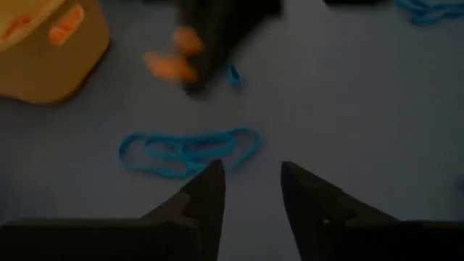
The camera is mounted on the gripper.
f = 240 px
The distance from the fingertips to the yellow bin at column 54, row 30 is twenty-two centimetres.
